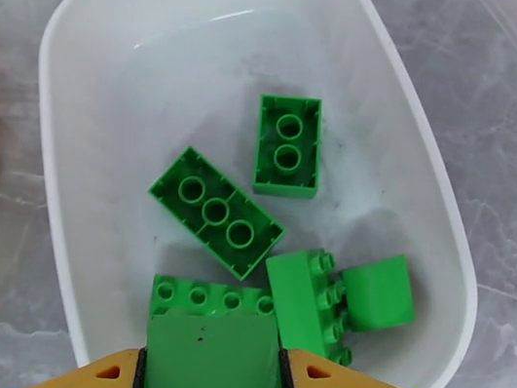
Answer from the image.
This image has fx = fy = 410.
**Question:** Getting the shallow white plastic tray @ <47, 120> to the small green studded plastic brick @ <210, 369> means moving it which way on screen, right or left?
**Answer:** right

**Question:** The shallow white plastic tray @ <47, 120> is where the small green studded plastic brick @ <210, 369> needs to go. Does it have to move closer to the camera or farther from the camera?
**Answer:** farther

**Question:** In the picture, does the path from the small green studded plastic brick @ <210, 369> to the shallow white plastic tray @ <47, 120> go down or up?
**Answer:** up

